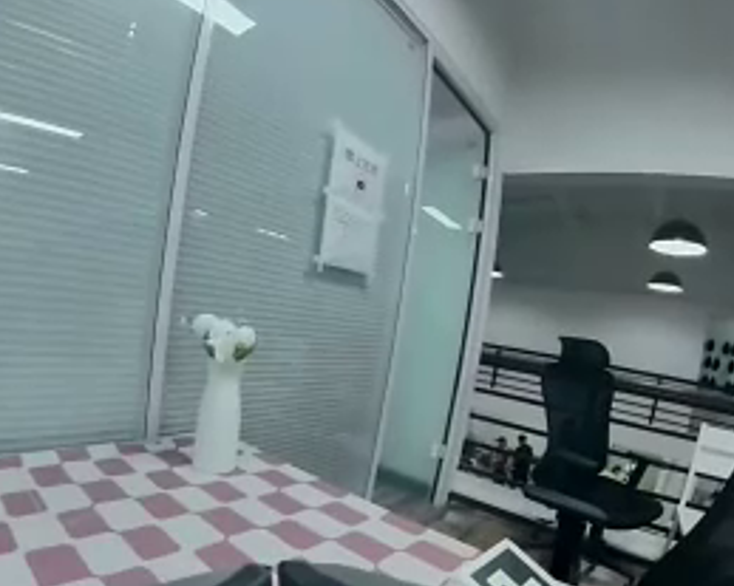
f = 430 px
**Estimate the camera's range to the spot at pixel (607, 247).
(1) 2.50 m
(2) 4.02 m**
2

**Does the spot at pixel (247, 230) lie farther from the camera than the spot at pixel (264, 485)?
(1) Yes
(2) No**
1

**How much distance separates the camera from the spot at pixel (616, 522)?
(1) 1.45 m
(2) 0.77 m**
1

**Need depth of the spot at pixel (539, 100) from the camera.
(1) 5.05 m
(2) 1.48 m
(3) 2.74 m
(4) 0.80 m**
3

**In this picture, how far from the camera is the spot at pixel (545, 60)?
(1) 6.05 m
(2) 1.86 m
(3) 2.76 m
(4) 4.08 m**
3

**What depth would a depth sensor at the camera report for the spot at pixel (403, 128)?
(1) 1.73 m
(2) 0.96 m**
1

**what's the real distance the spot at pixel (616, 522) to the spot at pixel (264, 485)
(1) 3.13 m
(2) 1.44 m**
2

